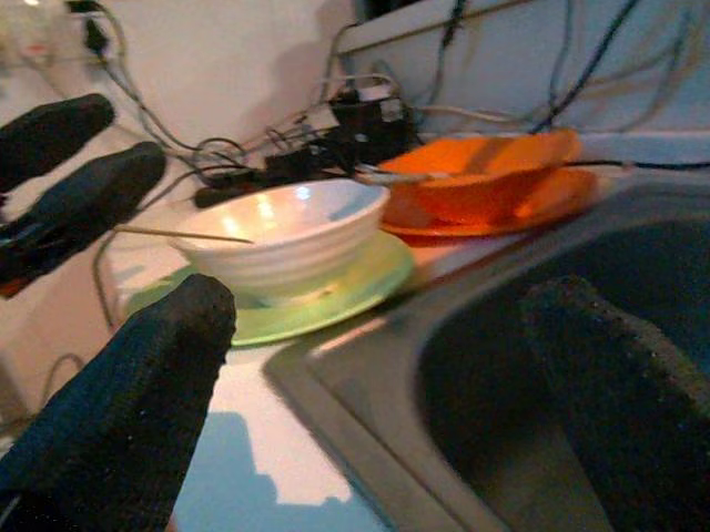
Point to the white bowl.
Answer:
(295, 232)

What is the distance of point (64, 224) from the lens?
0.19 m

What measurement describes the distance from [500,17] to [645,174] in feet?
0.87

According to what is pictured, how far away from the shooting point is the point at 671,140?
0.45 meters

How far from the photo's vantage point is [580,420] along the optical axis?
0.257ft

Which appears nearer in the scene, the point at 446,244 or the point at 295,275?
the point at 295,275

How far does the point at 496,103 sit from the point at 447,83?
106mm

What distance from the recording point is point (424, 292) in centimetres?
31.7

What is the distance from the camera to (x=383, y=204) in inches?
11.79

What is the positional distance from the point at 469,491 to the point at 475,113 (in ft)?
1.90

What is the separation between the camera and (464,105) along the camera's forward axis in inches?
26.16

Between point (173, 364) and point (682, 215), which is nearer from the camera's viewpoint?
point (173, 364)

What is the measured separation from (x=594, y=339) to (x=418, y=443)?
133mm

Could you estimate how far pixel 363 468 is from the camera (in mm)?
183

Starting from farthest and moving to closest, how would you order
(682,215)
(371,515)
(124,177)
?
(682,215) → (124,177) → (371,515)

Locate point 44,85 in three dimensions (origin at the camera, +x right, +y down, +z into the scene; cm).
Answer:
(-48.3, -27.6, 69.4)

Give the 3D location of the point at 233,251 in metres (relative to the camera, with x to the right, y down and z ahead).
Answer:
(-0.073, -0.007, 0.270)

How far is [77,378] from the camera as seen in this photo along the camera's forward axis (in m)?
0.07
